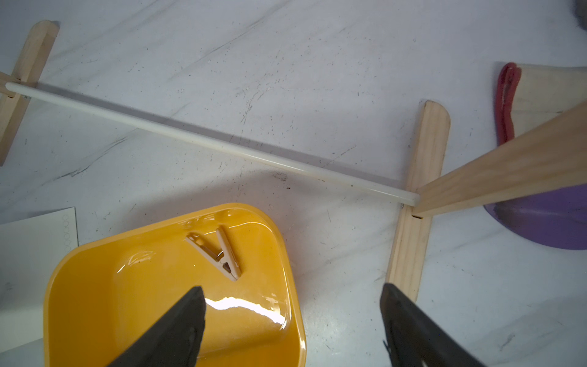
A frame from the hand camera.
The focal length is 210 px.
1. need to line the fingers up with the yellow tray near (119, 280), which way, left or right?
left
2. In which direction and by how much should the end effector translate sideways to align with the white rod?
right by 124mm
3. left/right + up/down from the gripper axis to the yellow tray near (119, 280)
left by 213mm, then down by 132mm
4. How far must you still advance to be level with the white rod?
~124mm
